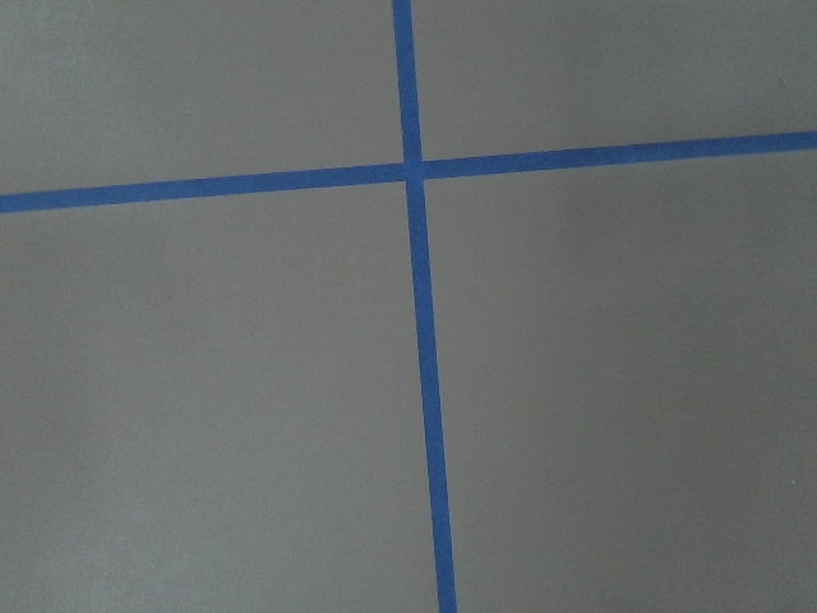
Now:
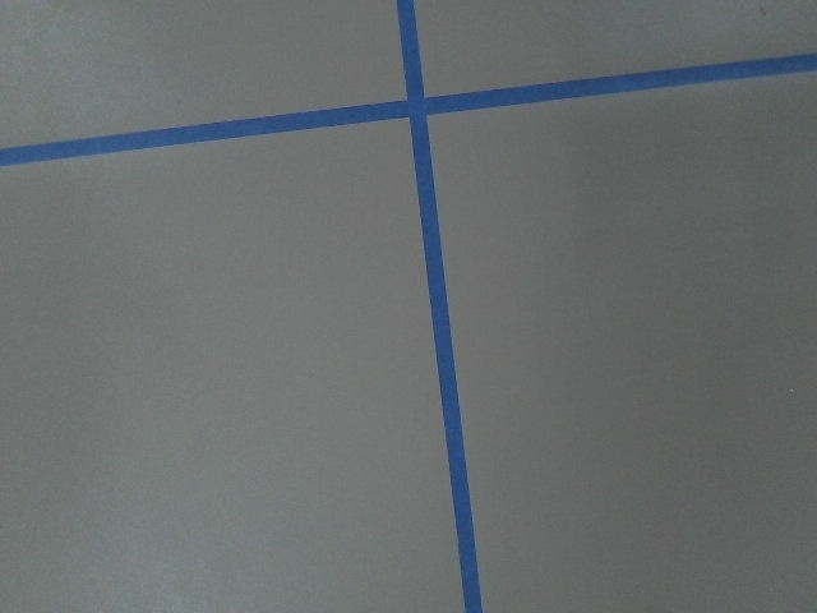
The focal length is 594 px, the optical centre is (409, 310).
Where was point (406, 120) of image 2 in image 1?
[402, 184]
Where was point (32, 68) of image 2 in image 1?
[8, 113]
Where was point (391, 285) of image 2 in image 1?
[380, 356]
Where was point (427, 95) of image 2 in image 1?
[424, 158]
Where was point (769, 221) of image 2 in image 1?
[778, 304]
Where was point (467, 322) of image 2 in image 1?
[459, 398]
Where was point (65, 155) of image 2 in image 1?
[41, 206]
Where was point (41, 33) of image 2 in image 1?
[19, 77]
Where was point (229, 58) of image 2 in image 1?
[217, 111]
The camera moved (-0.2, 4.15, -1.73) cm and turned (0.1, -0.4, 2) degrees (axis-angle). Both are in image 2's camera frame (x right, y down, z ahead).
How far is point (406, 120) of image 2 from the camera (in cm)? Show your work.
Match in image 1: (402, 184)
Lens distortion: small
Corrected for the turn = (402, 184) rotated by (-0.1, 0.4, -2) degrees = (402, 185)
Parallax in y = 185 − 120 = 65 px
Pixels from centre = 185 − 310 = -125 px
Depth = (focal length × move down − pixels from centre × move ahead) / parallax = (594 × 4.15 − (-125) × (-1.73)) / 65 = (2465.1 − 216.25) / 65 = 2248.85 / 65 = 34.6 cm
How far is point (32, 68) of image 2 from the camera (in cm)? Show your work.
Match in image 1: (8, 113)
Lens distortion: small
Corrected for the turn = (8, 113) rotated by (-0.1, 0.4, -2) degrees = (8, 129)
Parallax in y = 129 − 68 = 61 px
Pixels from centre = 129 − 310 = -181 px
Depth = (focal length × move down − pixels from centre × move ahead) / parallax = (594 × 4.15 − (-181) × (-1.73)) / 61 = (2465.1 − 313.13) / 61 = 2151.97 / 61 = 35.3 cm
